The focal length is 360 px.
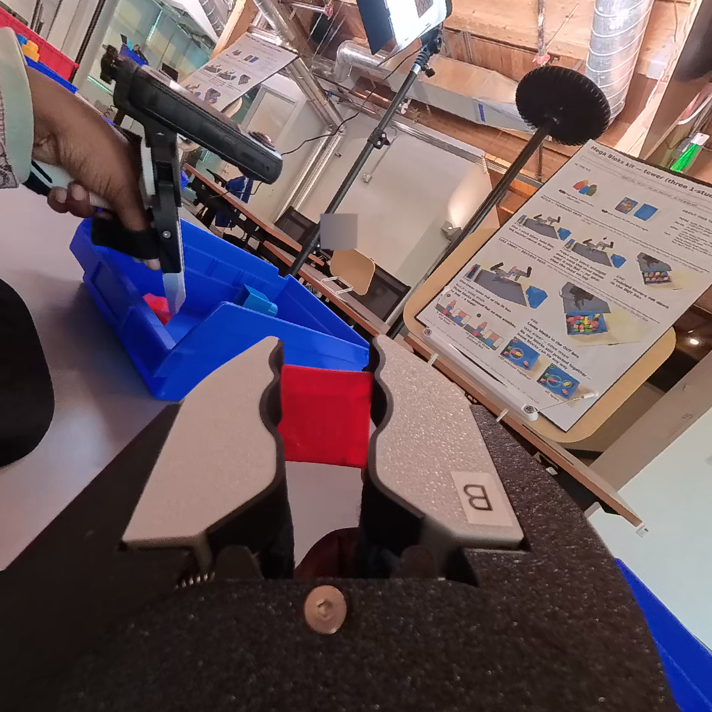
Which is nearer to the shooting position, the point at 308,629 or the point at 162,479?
the point at 308,629

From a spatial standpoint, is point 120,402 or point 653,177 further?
point 653,177

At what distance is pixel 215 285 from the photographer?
47.1cm

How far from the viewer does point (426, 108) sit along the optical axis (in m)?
4.237

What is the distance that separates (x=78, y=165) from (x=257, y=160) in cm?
12.7

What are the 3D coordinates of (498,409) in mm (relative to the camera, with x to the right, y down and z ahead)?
(603, 229, 1572)

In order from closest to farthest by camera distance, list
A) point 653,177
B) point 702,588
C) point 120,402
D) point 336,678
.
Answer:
point 336,678 < point 120,402 < point 653,177 < point 702,588

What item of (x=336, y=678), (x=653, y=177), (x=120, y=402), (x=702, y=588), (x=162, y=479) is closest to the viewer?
(x=336, y=678)

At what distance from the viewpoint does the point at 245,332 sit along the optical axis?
278mm

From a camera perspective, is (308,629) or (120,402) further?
(120,402)

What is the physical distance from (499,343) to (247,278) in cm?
39.9

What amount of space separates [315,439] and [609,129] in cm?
458.9

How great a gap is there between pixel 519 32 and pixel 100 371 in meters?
4.011

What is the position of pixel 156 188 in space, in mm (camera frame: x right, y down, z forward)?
(-150, -125, 259)

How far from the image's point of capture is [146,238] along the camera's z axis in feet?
0.899

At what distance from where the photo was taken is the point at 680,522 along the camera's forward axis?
144.75 inches

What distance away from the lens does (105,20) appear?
4.403 metres

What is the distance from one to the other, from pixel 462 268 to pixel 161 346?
0.527 m

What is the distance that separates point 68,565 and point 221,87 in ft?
4.541

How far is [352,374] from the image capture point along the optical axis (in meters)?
0.128

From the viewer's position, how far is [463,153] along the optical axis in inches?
192.48

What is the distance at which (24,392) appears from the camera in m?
0.184

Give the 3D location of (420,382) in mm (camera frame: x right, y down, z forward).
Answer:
(18, 8, 103)
